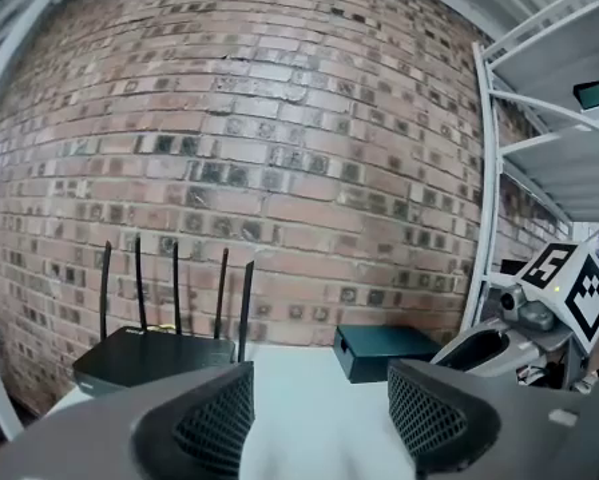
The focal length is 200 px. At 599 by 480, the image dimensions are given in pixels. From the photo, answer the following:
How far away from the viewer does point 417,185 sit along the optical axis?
0.503m

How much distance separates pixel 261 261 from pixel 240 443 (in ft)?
1.330

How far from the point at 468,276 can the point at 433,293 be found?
0.530 ft

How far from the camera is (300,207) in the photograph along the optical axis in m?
0.472

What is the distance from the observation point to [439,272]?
510 millimetres

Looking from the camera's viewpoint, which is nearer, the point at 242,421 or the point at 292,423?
the point at 242,421

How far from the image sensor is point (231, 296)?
45.5 cm

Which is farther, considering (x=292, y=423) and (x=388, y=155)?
(x=388, y=155)

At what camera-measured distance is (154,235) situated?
17.27 inches

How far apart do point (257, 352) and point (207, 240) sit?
0.281 meters

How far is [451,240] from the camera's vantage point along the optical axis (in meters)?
0.514

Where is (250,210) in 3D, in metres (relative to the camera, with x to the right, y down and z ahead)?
(-0.111, -0.068, 0.462)

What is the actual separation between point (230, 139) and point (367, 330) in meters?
0.568

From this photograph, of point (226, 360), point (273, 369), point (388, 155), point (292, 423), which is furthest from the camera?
point (388, 155)

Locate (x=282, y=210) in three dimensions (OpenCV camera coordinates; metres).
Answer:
(-0.039, -0.068, 0.468)

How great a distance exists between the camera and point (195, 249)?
1.472 ft

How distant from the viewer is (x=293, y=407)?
259mm

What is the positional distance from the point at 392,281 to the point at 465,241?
0.997 feet

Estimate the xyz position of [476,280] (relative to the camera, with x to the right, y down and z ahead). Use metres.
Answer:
(0.530, 0.108, 0.465)

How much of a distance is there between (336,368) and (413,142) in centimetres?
63.0

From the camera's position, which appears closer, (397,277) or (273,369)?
(273,369)

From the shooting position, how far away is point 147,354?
26.5 cm

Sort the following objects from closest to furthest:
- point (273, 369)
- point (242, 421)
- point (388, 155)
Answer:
point (242, 421), point (273, 369), point (388, 155)
